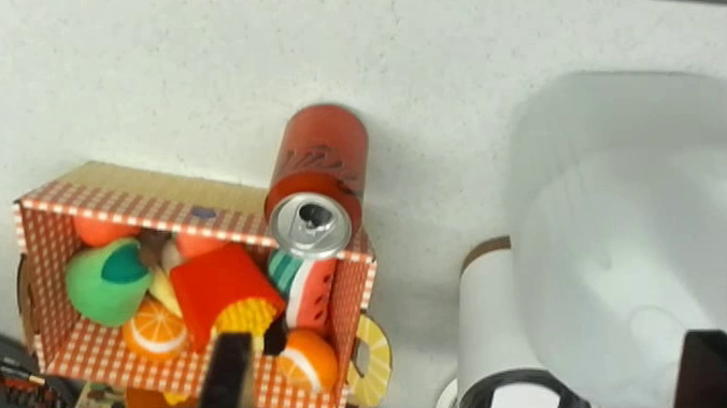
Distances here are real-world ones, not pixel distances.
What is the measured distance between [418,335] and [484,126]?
225 mm

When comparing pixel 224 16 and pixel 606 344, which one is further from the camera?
pixel 224 16

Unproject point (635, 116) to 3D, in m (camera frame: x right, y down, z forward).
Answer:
(0.164, -0.052, 0.498)

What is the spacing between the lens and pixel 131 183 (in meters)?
0.619

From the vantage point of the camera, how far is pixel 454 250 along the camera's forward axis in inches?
26.38

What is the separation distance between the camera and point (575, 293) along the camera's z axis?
43.2cm

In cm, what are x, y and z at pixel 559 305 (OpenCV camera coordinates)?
(10.9, 5.7, 44.5)

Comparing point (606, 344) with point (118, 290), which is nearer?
point (606, 344)

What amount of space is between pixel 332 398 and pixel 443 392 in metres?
0.147

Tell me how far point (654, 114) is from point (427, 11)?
16.5 centimetres

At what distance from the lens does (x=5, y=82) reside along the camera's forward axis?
61.8 cm

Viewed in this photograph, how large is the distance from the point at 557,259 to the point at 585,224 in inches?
0.99

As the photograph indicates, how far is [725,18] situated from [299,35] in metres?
0.282

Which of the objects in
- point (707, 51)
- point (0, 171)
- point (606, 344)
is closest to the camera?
point (606, 344)

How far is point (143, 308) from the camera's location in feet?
2.137

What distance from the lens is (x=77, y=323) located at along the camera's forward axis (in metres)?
0.677

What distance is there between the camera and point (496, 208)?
2.105ft

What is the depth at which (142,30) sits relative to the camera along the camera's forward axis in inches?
23.02

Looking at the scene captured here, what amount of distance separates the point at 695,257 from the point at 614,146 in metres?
0.084

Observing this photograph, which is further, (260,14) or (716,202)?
(260,14)

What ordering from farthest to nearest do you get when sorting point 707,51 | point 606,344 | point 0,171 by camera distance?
1. point 0,171
2. point 707,51
3. point 606,344

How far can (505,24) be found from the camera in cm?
55.7

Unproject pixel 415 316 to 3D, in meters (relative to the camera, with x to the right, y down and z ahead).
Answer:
(0.047, 0.103, 0.718)
